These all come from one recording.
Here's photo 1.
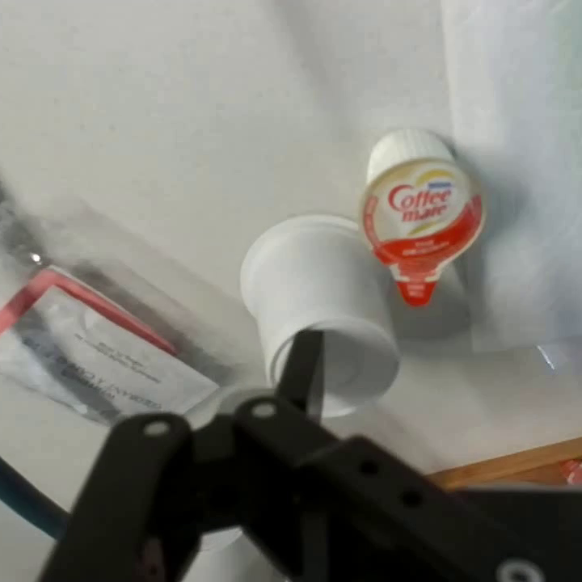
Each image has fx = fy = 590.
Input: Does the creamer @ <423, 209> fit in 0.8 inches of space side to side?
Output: No.
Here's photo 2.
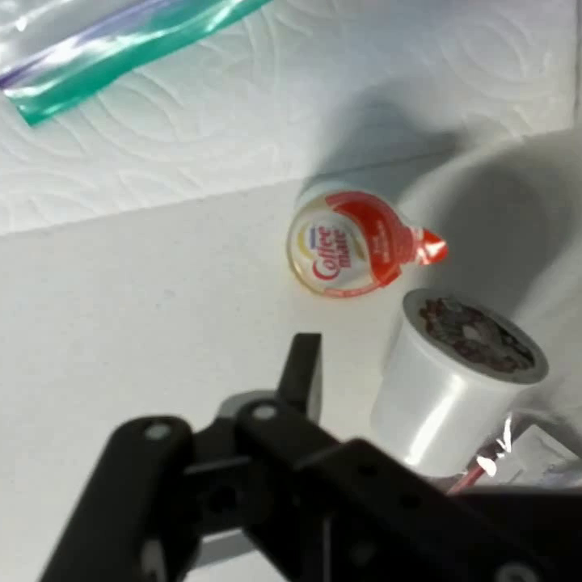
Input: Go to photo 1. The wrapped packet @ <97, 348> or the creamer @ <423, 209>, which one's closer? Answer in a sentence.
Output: Comparing the creamer @ <423, 209> and the wrapped packet @ <97, 348>, the smaller distance from the camera belongs to the creamer.
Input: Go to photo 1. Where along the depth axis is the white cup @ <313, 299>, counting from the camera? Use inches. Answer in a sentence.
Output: The white cup @ <313, 299> appears at a camera distance of 6.2 inches.
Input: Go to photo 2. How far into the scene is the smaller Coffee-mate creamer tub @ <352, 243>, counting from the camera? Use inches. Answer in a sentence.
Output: The estimated depth of the smaller Coffee-mate creamer tub @ <352, 243> from the camera is 6.6 inches.
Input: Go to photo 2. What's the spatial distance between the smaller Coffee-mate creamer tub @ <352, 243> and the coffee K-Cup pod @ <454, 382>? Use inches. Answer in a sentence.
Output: The actual distance between the smaller Coffee-mate creamer tub @ <352, 243> and the coffee K-Cup pod @ <454, 382> is close to 1.9 inches.
